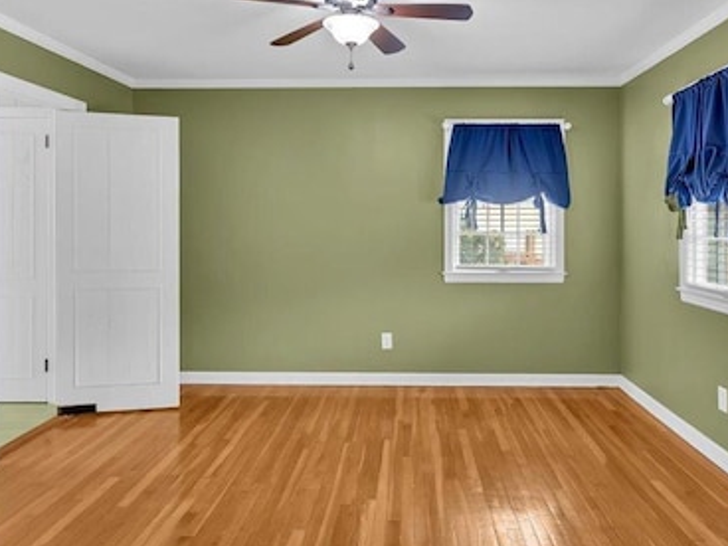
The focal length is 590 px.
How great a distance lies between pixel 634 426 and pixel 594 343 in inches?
39.0

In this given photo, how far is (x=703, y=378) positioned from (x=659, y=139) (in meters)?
1.65

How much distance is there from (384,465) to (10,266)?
318 cm

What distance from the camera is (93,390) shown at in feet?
14.7

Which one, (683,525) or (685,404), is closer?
(683,525)

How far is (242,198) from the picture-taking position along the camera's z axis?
4988 millimetres

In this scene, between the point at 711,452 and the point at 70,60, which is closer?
the point at 711,452

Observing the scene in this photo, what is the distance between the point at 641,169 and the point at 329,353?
9.39 ft

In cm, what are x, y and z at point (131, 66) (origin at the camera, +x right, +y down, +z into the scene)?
(-176, -158, 454)

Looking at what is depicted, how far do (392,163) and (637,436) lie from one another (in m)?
2.71

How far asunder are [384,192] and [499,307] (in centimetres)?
134

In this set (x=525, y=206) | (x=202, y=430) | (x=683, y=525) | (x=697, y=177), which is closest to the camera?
(x=683, y=525)

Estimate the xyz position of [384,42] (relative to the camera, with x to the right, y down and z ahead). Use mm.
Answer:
(114, -1224, 3068)

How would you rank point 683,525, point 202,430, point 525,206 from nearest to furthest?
1. point 683,525
2. point 202,430
3. point 525,206

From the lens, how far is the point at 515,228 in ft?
16.0

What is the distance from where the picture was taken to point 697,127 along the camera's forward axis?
10.9ft

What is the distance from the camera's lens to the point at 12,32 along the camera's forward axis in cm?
360

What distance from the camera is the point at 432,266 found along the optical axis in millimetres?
4912

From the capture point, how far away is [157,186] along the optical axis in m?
4.45

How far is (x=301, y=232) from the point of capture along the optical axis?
16.3ft

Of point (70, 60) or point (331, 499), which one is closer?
point (331, 499)

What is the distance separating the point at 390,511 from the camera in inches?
115

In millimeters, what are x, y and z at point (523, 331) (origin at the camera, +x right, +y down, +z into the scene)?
(1320, 472, 4870)
